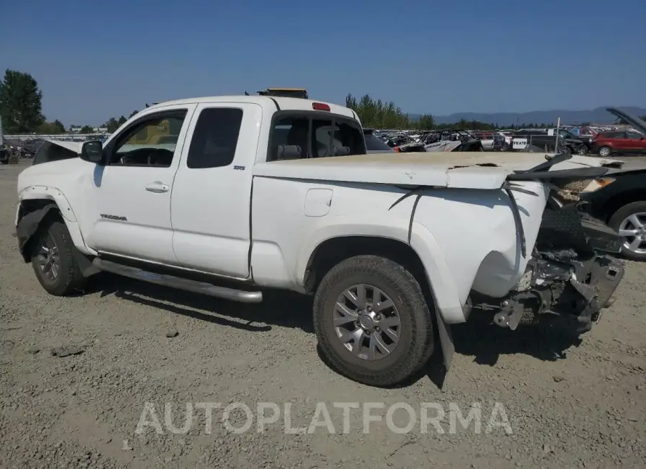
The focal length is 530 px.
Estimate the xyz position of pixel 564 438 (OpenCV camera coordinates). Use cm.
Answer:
(139, 117, 304)

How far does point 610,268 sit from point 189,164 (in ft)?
11.0

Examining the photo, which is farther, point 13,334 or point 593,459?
point 13,334

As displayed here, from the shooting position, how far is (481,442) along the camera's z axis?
3.03 metres

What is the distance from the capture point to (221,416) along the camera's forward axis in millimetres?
3316

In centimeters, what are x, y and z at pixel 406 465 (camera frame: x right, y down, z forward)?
(45, 125, 285)

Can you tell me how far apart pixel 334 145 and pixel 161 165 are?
1675 mm

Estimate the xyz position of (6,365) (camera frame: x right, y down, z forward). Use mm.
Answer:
(-2391, 991, 4005)

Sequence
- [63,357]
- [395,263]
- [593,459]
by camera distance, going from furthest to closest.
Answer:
1. [63,357]
2. [395,263]
3. [593,459]

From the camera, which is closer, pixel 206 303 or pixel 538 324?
pixel 538 324

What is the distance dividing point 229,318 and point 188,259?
0.80 meters

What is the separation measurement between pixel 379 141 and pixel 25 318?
9.69 meters

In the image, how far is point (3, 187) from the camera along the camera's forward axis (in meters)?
16.5

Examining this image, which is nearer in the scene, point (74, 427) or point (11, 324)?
point (74, 427)

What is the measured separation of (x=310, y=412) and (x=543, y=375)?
1723 millimetres

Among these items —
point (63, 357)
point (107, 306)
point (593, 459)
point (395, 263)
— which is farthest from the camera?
point (107, 306)

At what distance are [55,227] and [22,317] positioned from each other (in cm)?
95

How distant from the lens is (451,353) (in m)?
3.34

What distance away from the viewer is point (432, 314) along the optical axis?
351cm

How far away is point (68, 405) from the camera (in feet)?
11.3

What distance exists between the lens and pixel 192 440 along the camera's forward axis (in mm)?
3076

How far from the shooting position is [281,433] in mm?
3153

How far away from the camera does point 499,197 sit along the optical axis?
3.10 metres
